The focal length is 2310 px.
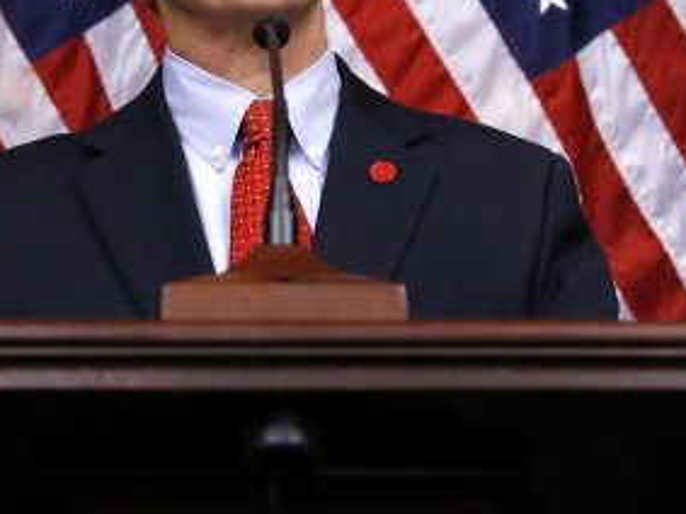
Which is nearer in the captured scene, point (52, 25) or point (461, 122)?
point (461, 122)

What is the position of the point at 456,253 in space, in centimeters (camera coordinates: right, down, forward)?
(12, 0, 236)

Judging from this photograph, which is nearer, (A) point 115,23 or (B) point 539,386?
(B) point 539,386

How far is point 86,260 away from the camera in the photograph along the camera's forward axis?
93.8 inches

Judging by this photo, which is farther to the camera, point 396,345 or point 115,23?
point 115,23

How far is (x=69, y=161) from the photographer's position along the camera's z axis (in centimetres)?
251

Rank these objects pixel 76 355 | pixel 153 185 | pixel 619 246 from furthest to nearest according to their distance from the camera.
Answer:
pixel 619 246, pixel 153 185, pixel 76 355

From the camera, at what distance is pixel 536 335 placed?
53.0 inches

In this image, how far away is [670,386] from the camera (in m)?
1.36

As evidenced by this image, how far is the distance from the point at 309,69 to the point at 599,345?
50.1 inches

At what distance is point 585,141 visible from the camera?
10.8 ft

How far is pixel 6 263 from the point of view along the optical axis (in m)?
2.38

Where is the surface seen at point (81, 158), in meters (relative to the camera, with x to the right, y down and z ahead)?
(-0.29, -0.11, 2.52)

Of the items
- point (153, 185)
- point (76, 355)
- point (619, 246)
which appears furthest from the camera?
point (619, 246)

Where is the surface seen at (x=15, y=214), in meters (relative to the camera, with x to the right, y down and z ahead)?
(-0.35, -0.04, 2.43)

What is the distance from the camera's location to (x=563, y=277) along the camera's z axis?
242 cm

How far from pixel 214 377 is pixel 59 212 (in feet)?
3.73

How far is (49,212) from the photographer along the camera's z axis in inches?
96.1

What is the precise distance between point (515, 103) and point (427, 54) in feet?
0.47

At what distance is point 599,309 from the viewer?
2361mm

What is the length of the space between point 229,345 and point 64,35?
2.01 metres

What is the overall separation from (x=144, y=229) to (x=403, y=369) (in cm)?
109

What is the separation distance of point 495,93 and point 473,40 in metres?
0.08
